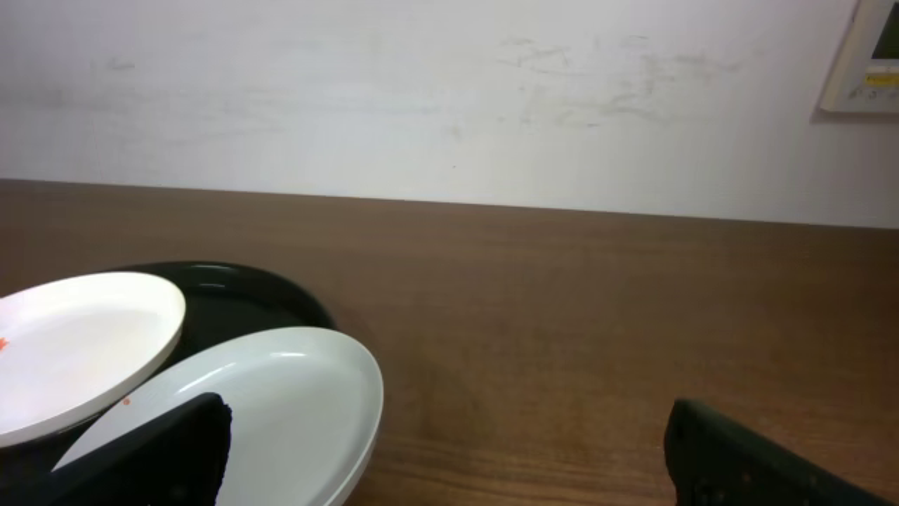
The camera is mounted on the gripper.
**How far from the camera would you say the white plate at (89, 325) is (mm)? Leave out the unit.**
395

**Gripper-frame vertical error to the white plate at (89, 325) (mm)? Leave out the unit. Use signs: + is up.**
-152

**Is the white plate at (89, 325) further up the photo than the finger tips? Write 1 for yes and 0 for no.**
1

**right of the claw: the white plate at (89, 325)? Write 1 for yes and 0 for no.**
0

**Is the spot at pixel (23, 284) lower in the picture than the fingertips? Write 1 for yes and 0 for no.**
0

